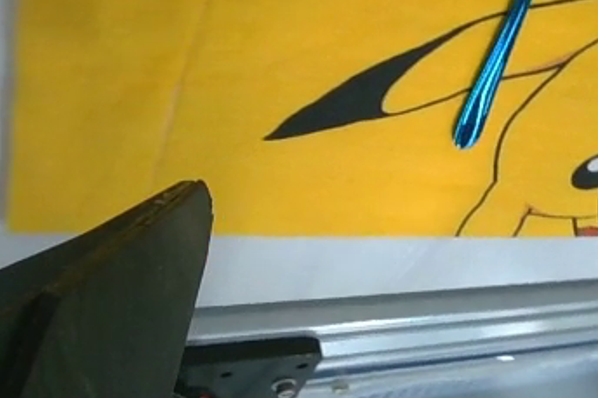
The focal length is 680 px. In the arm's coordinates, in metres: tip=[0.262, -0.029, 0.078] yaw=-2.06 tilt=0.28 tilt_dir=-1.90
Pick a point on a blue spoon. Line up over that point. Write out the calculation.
Blue spoon: pixel (477, 108)
Spot straight below the gripper: (345, 20)
Gap right in the image ≈ 0.044 m
Gap up in the image ≈ -0.053 m
Image right, in the arm's axes = (cos(yaw), sin(yaw)) = (cos(-2.06), sin(-2.06)) = (-0.470, -0.883)
Image up, in the arm's axes = (-sin(yaw), cos(yaw)) = (0.883, -0.470)
Move = gap right * image right + gap up * image up = 0.044 * (-0.470, -0.883) + (-0.053) * (0.883, -0.470) = (-0.067, -0.014) m
New position = tip + move = (0.262, -0.029) + (-0.067, -0.014) = (0.195, -0.043) m
Distance to move = sqrt((-0.067)^2 + (-0.014)^2) = 0.068 m
Lined up before moving (within 0.02 m)? 0.068 >= 0.02, so no
